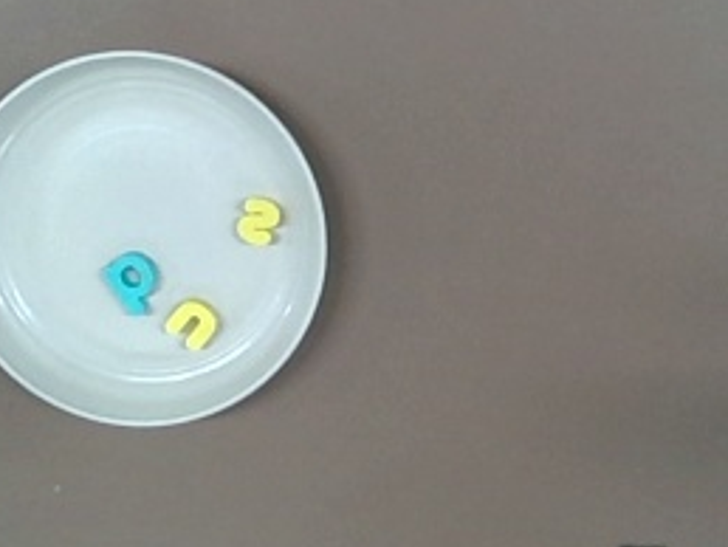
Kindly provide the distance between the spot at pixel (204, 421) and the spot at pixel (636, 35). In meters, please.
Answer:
0.313 meters
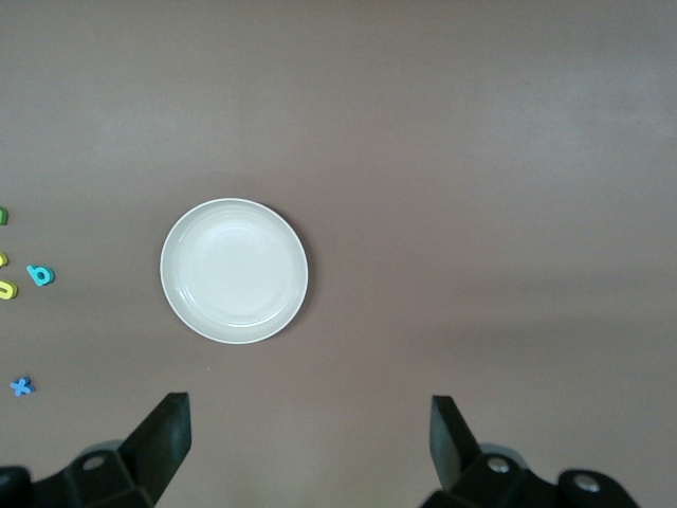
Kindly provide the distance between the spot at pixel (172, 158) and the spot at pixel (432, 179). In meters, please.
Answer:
0.347 meters
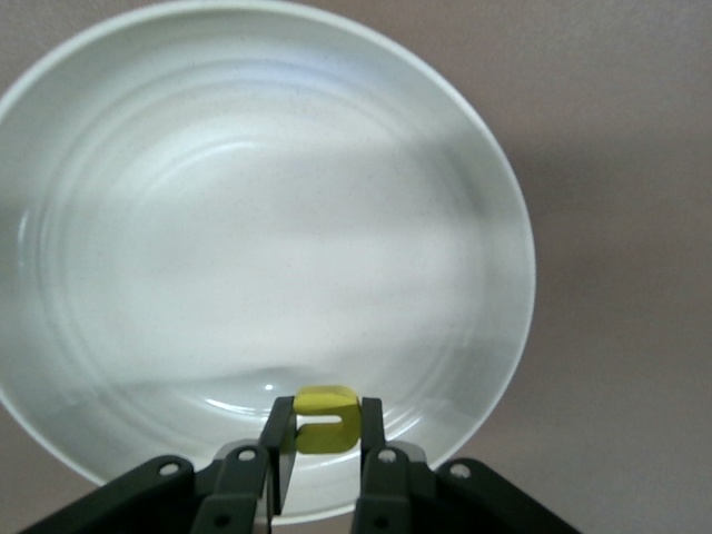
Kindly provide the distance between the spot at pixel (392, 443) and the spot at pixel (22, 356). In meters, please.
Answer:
0.139 meters
